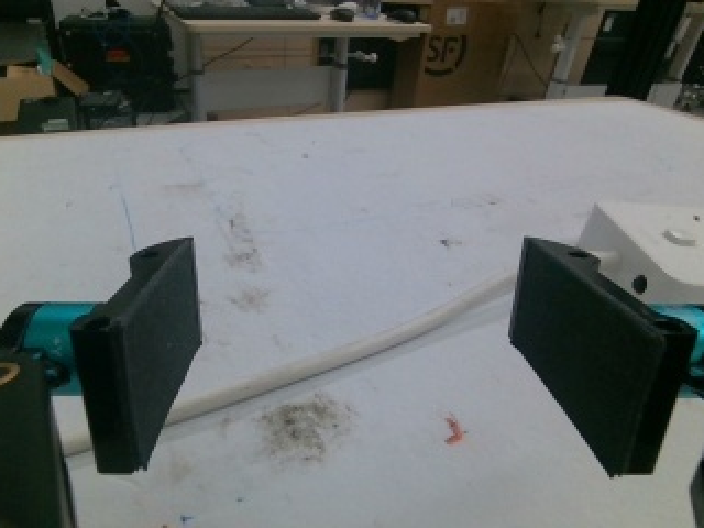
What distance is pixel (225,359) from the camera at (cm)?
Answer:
Its depth is about 19.2 cm.
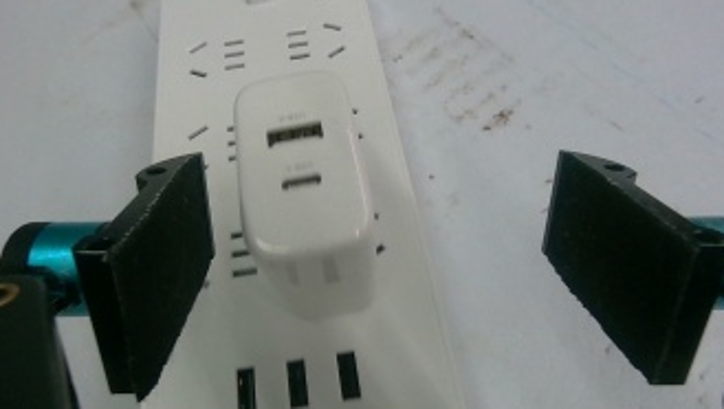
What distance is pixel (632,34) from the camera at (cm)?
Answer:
Its depth is about 22.5 cm.
